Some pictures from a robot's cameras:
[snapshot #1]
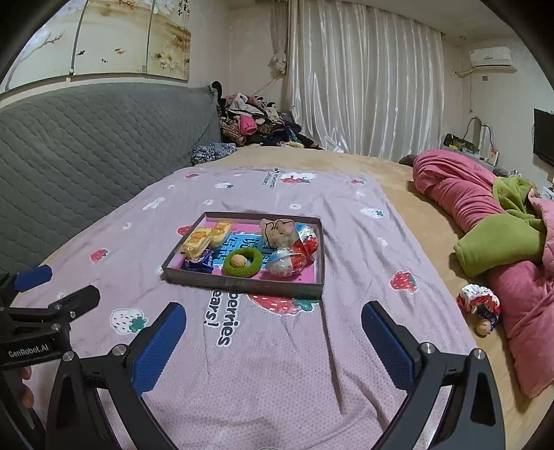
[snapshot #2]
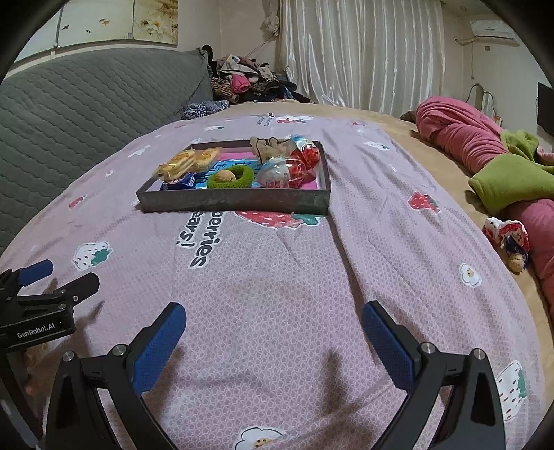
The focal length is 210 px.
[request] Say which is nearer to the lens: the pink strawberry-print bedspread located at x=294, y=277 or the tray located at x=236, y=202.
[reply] pink strawberry-print bedspread
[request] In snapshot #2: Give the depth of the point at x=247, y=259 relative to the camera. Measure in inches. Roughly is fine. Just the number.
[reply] 8
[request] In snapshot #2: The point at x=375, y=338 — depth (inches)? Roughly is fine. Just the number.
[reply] 4
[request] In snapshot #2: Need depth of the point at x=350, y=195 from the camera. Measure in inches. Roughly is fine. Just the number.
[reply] 12
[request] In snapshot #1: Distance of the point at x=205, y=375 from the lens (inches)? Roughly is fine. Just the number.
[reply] 9
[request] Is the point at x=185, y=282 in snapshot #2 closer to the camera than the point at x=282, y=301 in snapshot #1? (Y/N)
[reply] Y
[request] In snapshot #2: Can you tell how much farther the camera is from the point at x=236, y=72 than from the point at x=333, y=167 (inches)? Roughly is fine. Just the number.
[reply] 41
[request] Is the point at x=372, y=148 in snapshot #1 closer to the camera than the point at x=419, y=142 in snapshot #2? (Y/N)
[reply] N
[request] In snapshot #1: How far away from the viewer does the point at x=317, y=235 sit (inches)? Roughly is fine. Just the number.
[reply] 19
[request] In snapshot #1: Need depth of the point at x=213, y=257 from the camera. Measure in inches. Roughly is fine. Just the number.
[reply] 17
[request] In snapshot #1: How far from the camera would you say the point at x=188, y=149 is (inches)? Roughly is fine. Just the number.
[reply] 48
